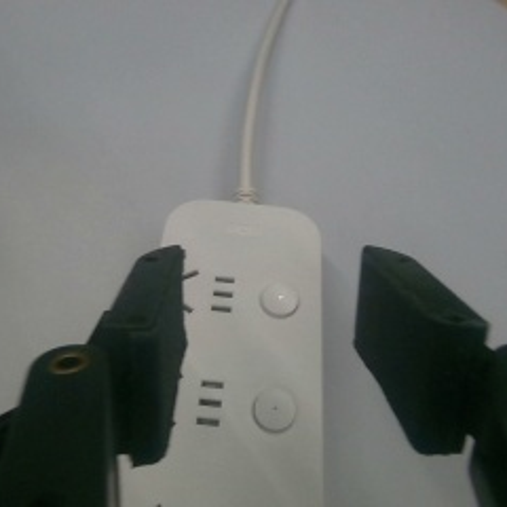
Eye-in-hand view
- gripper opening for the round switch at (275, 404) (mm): 14
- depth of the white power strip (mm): 149
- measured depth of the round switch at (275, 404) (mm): 157
